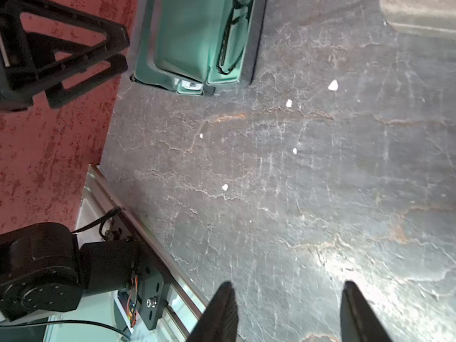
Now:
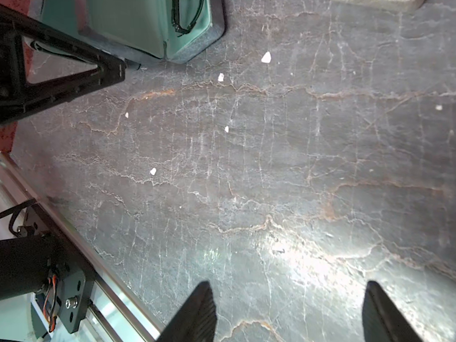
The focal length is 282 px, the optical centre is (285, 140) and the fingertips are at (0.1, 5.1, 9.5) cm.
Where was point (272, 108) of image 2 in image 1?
[339, 133]
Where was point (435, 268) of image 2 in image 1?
out of view
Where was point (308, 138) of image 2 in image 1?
[376, 161]
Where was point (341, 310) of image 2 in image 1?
[413, 332]
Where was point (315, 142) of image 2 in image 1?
[384, 166]
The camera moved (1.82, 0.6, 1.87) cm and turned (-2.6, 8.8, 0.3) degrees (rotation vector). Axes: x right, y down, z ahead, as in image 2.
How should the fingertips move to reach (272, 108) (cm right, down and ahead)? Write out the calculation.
Match in image 1: (339, 133)
Lens distortion: small
With the camera's turn undone = (339, 133) rotated by (2.6, -8.8, -0.3) degrees = (295, 120)
Disparity in x = 295 - 272 = 23 px
Pixels from centre = 295 - 285 = 10 px
Depth = (focal length · move right - pixels from centre · move ahead) / disparity = (282 · 1.82 - 10 · 1.87) / 23 = (513.24 - 18.7) / 23 = 494.54 / 23 = 21.5 cm
Right of the camera = (x - centre x) · depth / focal length = (272 - 285) · 21.5 / 282 = -1.0 cm
Down from the camera = (y - centre y) · depth / focal length = (108 - 140) · 21.5 / 282 = -2.4 cm
From the fingertips = (right, down, depth) - fingertips = (-1.0, -2.4, 21.5) - (0.1, 5.1, 9.5) = (-1.1, -7.5, 12.0) cm
Is that point where the fingertips would close? no
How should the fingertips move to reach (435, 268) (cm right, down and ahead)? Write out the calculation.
Match in image 1: out of view, so can't triangulate
Estimated depth ≈ 14.8 cm
Right of the camera ≈ 7.9 cm
Down from the camera ≈ 6.3 cm
From the fingertips = (right, down, depth) - fingertips = (7.9, 6.3, 14.8) - (0.1, 5.1, 9.5) = (7.8, 1.2, 5.3) cm
Is that point where the fingertips would close? no
